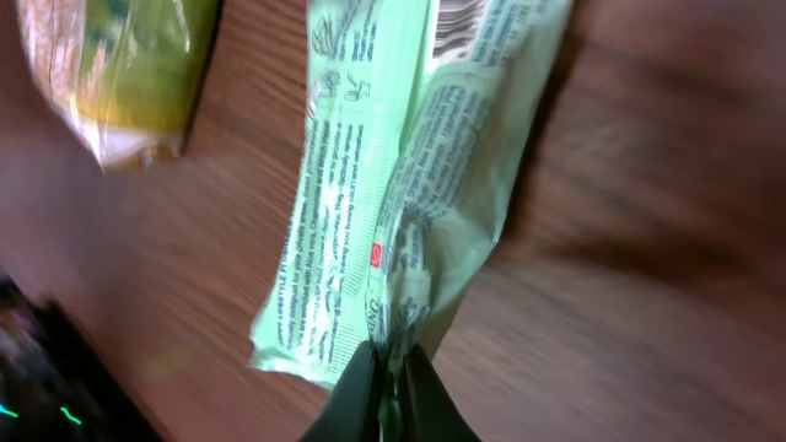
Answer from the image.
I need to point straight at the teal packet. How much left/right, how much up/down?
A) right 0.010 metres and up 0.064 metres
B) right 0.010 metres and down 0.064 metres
A
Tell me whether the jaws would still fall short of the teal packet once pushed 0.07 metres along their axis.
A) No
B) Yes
A
